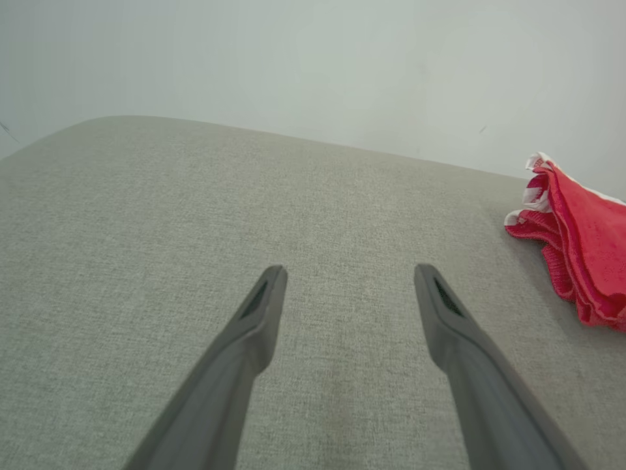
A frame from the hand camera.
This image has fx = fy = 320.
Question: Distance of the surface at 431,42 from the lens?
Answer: I'd say 54.2 cm.

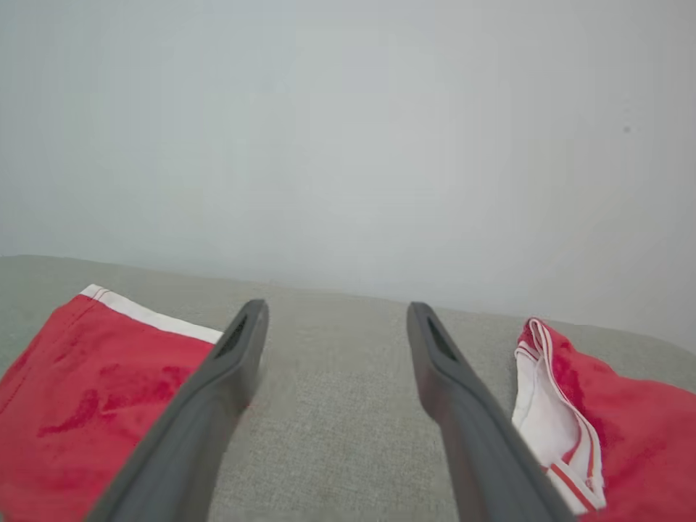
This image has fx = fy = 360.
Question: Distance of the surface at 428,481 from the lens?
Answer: I'd say 22.7 cm.

